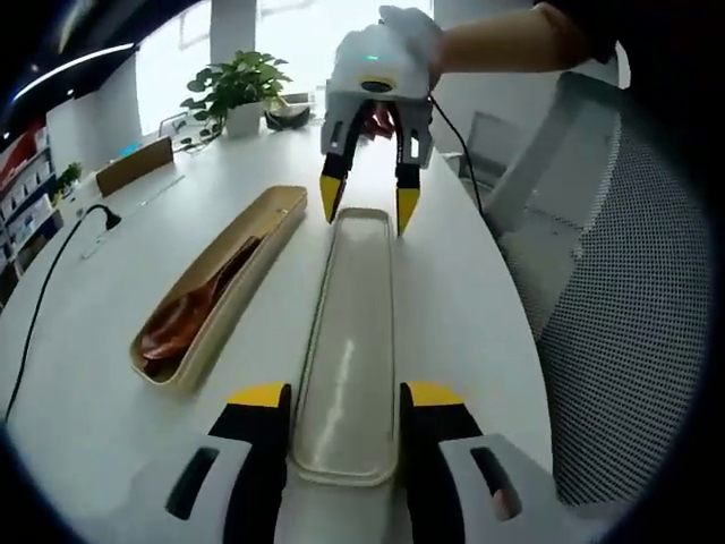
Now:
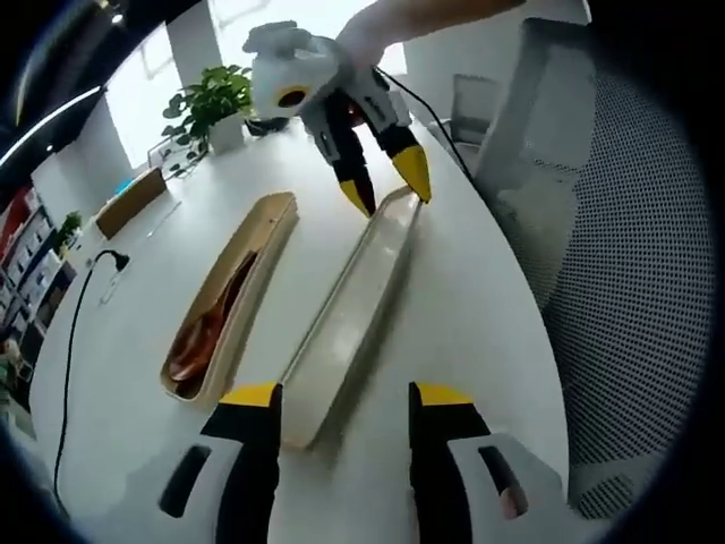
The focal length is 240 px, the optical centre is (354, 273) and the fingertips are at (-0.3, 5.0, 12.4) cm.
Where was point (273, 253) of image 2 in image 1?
[277, 244]
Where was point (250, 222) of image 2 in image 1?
[257, 208]
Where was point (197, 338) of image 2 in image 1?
[180, 316]
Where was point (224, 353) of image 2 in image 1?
[208, 338]
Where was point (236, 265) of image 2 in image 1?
[235, 248]
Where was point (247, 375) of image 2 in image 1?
[229, 367]
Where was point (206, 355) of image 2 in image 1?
[187, 336]
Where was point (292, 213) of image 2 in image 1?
[302, 209]
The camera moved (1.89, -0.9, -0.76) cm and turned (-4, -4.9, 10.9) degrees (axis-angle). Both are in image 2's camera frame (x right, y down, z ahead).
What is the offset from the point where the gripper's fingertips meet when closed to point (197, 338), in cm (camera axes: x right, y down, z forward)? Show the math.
In image 1: (180, 316)
Lens distortion: noticeable, but triangulation still works here
With the camera's turn undone = (180, 316) rotated by (4, 4.9, -10.9) degrees = (220, 325)
Parallax in x = 220 - 197 = 23 px
Pixels from centre = 220 - 354 = -134 px
Depth = (focal length · move right - pixels from centre · move ahead) / parallax = (240 · 1.89 - (-134) · (-0.76)) / 23 = (453.6 - 101.84) / 23 = 351.76 / 23 = 15.3 cm
Right of the camera ≈ -12.2 cm
Down from the camera ≈ 5.0 cm
From the fingertips = (right, down, depth) - fingertips = (-12.2, 5.0, 15.3) - (-0.3, 5.0, 12.4) = (-11.9, 0.0, 2.9) cm
Between the fingers? no
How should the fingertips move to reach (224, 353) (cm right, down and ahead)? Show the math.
In image 1: (208, 338)
Lens distortion: noticeable, but triangulation still works here
With the camera's turn undone = (208, 338) rotated by (4, 4.9, -10.9) degrees = (249, 341)
Parallax in x = 249 - 224 = 25 px
Pixels from centre = 249 - 354 = -105 px
Depth = (focal length · move right - pixels from centre · move ahead) / parallax = (240 · 1.89 - (-105) · (-0.76)) / 25 = (453.6 - 79.8) / 25 = 373.8 / 25 = 15.0 cm
Right of the camera ≈ -9.4 cm
Down from the camera ≈ 5.8 cm
From the fingertips = (right, down, depth) - fingertips = (-9.4, 5.8, 15.0) - (-0.3, 5.0, 12.4) = (-9.1, 0.8, 2.6) cm
Between the fingers? no
